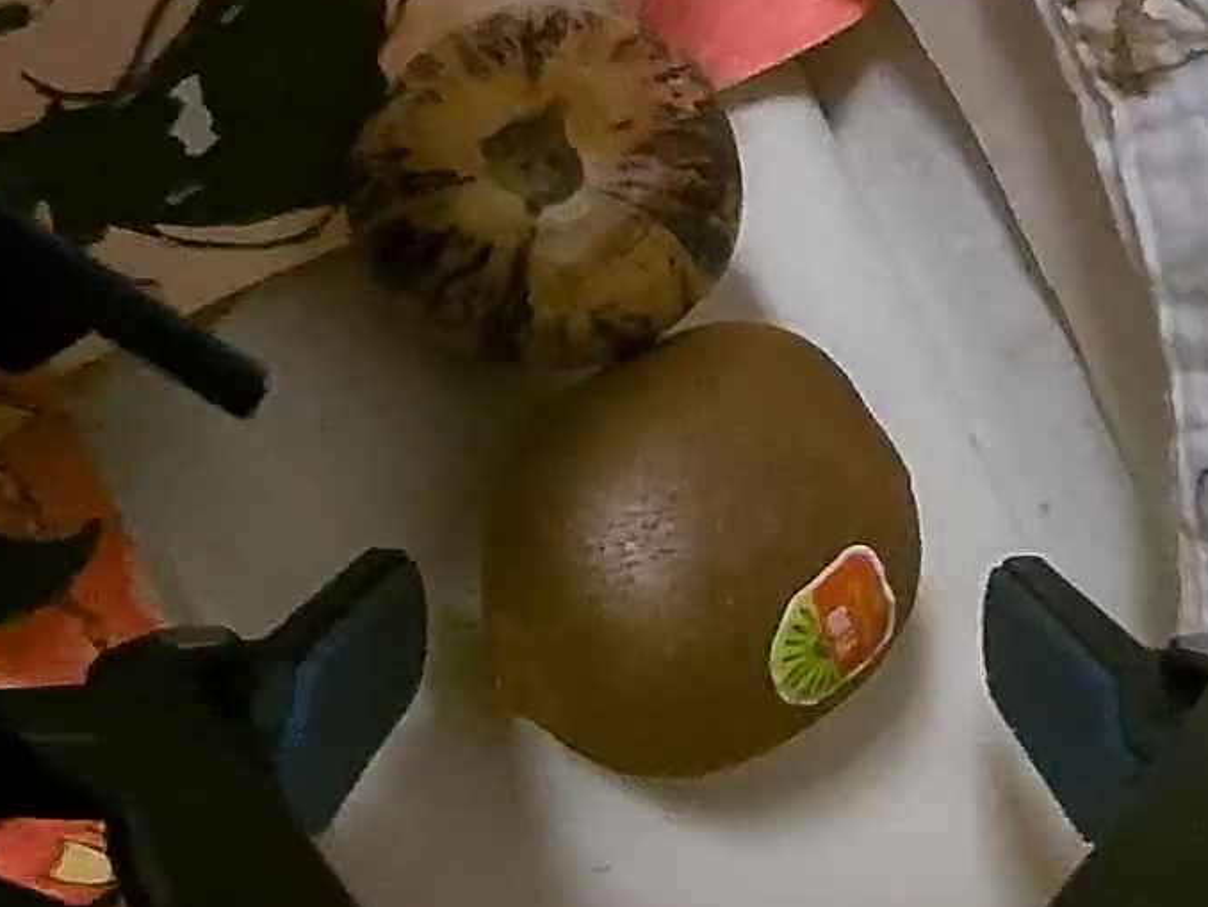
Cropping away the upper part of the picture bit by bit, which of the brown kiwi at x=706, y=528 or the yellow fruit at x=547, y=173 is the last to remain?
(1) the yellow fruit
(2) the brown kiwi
2
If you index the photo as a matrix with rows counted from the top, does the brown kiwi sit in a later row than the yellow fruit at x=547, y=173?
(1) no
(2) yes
2
